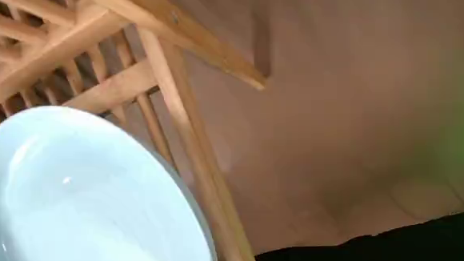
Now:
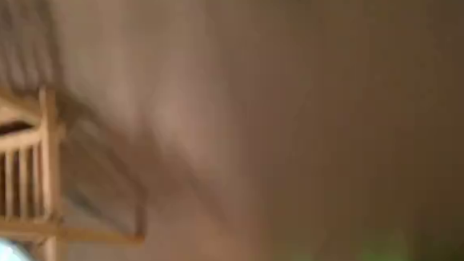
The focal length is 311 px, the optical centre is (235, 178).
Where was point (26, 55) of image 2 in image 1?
out of view
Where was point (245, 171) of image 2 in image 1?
out of view
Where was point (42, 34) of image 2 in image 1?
out of view
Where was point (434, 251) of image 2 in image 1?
out of view
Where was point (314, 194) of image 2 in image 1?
out of view
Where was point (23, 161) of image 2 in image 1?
out of view
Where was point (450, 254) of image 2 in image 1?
out of view
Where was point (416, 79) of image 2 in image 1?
out of view
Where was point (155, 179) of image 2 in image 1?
out of view
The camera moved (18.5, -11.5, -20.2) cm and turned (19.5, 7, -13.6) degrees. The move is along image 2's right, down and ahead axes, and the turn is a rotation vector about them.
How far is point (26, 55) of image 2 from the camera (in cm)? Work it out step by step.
In image 1: out of view, so can't triangulate
Depth ≈ 40.0 cm
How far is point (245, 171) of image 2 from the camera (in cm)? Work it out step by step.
In image 1: out of view, so can't triangulate
Depth ≈ 47.1 cm
